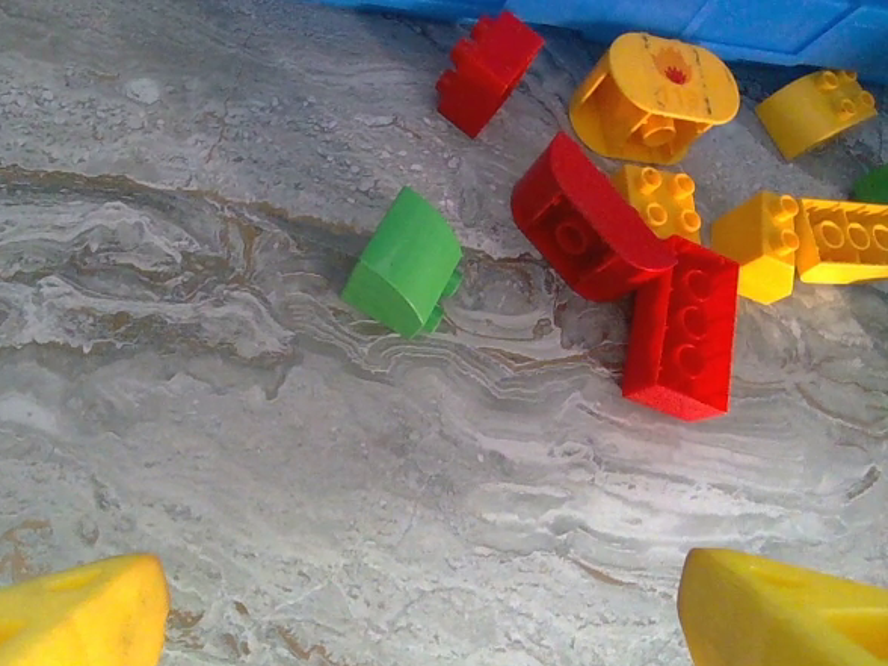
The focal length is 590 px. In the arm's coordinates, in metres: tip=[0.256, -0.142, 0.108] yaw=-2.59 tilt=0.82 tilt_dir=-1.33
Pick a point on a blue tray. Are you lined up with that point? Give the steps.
Blue tray: pixel (825, 33)
Spot straight below the gripper: (324, 575)
Gap right in the image ≈ 0.206 m
Gap up in the image ≈ 0.226 m
Image right, in the arm's axes = (cos(yaw), sin(yaw)) = (cos(-2.59), sin(-2.59)) = (-0.852, -0.524)
Image up, in the arm's axes = (-sin(yaw), cos(yaw)) = (0.524, -0.852)
Move = gap right · image right + gap up · image up = 0.206 · (-0.852, -0.524) + 0.226 · (0.524, -0.852) = (-0.057, -0.300) m
Goal = tip + move = (0.256, -0.142) + (-0.057, -0.300) = (0.199, -0.442) m
Length of the move = √((-0.057)² + (-0.300)²) = 0.305 m
Lined up (within 0.02 m)? 0.305 ≥ 0.02, so no
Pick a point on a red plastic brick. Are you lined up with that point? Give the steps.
Red plastic brick: pixel (571, 212)
Spot straight below the gripper: (324, 575)
Gap right in the image ≈ 0.080 m
Gap up in the image ≈ 0.124 m
Image right, in the arm's axes = (cos(yaw), sin(yaw)) = (cos(-2.59), sin(-2.59)) = (-0.852, -0.524)
Image up, in the arm's axes = (-sin(yaw), cos(yaw)) = (0.524, -0.852)
Move = gap right · image right + gap up · image up = 0.080 · (-0.852, -0.524) + 0.124 · (0.524, -0.852) = (-0.003, -0.148) m
Goal = tip + move = (0.256, -0.142) + (-0.003, -0.148) = (0.253, -0.290) m
Length of the move = √((-0.003)² + (-0.148)²) = 0.148 m
Lined up (within 0.02 m)? 0.148 ≥ 0.02, so no
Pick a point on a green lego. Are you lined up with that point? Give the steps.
Green lego: pixel (402, 275)
Spot straight below the gripper: (324, 575)
Gap right in the image ≈ 0.015 m
Gap up in the image ≈ 0.087 m
Image right, in the arm's axes = (cos(yaw), sin(yaw)) = (cos(-2.59), sin(-2.59)) = (-0.852, -0.524)
Image up, in the arm's axes = (-sin(yaw), cos(yaw)) = (0.524, -0.852)
Move = gap right · image right + gap up · image up = 0.015 · (-0.852, -0.524) + 0.087 · (0.524, -0.852) = (0.033, -0.082) m
Goal = tip + move = (0.256, -0.142) + (0.033, -0.082) = (0.289, -0.224) m
Length of the move = √(0.033² + (-0.082)²) = 0.088 m
Lined up (within 0.02 m)? 0.088 ≥ 0.02, so no
